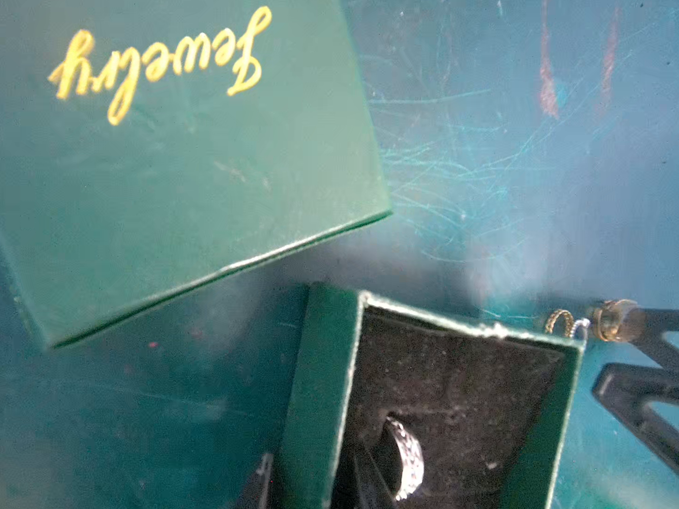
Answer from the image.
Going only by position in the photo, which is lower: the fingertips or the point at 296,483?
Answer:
the point at 296,483
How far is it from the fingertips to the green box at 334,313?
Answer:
~4 centimeters
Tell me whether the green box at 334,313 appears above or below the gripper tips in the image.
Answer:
above
